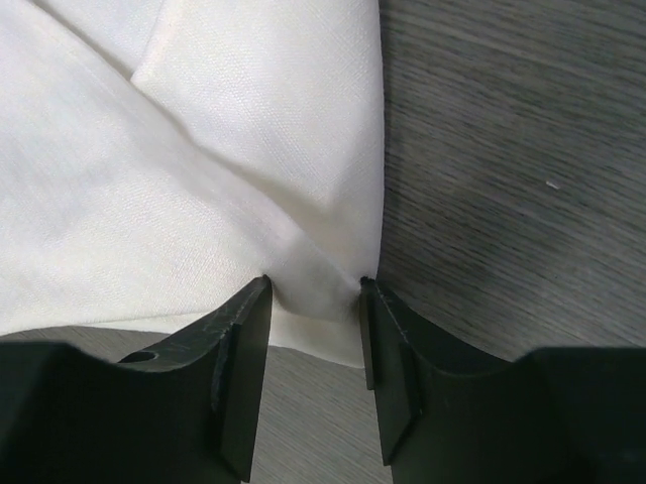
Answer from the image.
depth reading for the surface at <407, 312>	10.6 centimetres
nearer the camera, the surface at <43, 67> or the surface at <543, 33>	the surface at <543, 33>
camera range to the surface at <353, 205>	14.3 centimetres
